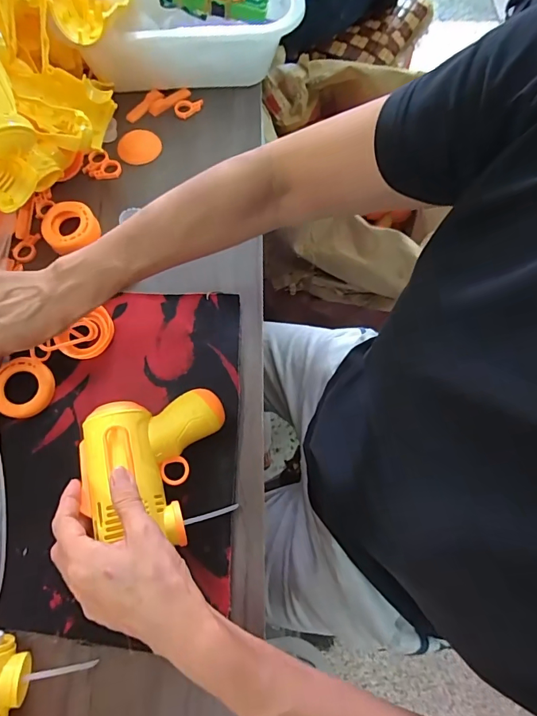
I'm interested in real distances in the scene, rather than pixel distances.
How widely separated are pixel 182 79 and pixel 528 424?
54.9 cm

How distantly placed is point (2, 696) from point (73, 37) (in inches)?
23.45

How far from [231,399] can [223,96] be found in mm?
409

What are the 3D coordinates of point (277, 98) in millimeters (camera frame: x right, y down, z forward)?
(10, -494, 789)

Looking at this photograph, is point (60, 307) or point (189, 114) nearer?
point (60, 307)

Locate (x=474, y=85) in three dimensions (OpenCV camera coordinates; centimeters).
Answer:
(10.7, -14.5, 23.3)

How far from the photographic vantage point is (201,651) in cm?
23.5

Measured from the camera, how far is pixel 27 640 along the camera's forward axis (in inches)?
12.08

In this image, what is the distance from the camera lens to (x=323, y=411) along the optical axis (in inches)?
17.82

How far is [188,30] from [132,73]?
9.7 cm

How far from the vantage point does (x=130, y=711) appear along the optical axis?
1.001ft

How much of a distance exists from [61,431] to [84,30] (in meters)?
0.426

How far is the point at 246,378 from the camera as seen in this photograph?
403 mm

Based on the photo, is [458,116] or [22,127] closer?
[458,116]

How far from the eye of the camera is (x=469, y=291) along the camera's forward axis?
230 mm

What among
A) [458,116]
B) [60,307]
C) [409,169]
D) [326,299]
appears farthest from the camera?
[326,299]

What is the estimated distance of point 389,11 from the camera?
38.14 inches

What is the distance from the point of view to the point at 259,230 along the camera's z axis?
1.208 ft

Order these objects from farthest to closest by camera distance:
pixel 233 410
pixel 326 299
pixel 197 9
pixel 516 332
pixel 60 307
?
pixel 326 299
pixel 197 9
pixel 233 410
pixel 60 307
pixel 516 332

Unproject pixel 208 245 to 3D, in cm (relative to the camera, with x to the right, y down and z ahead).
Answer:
(-5.5, -9.9, 35.6)

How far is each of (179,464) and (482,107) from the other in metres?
0.316

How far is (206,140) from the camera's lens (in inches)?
20.56
